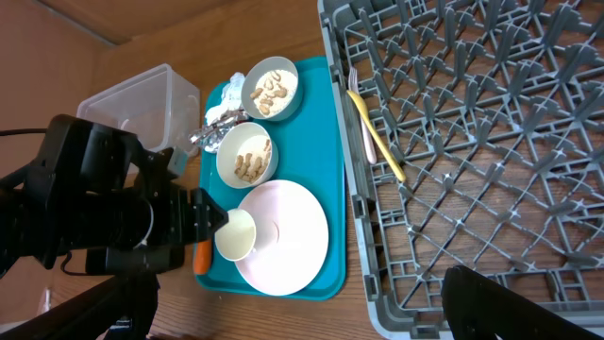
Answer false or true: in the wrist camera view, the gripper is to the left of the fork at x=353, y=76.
true
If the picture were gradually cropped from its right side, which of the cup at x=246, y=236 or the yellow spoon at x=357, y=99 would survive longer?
the cup
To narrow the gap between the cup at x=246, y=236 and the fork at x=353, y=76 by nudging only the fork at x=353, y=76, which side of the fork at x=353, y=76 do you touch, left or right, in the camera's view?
right
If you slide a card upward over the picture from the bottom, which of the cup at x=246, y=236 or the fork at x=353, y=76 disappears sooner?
the cup
